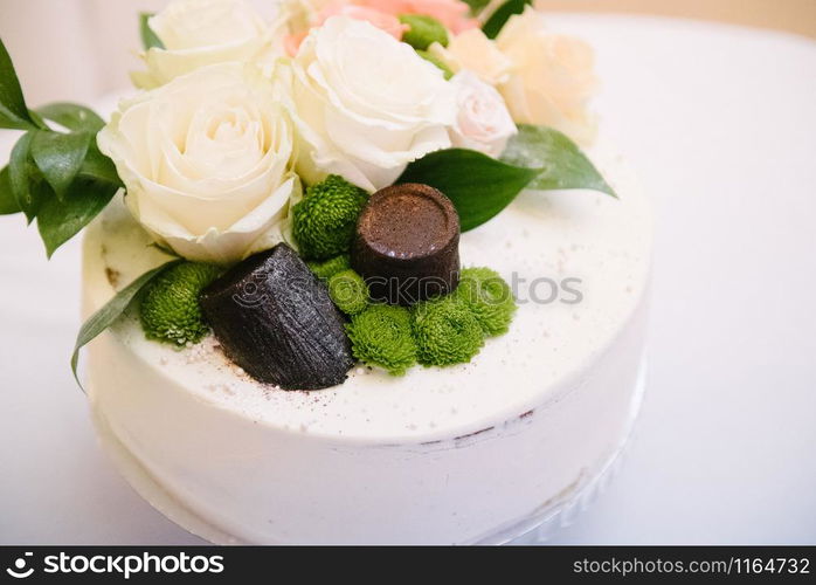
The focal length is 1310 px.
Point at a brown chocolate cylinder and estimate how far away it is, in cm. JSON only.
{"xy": [408, 245], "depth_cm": 47.4}
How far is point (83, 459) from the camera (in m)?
0.587
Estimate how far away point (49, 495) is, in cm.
57.0
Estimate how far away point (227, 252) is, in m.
0.489
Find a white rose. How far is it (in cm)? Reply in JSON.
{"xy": [207, 162], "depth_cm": 46.4}
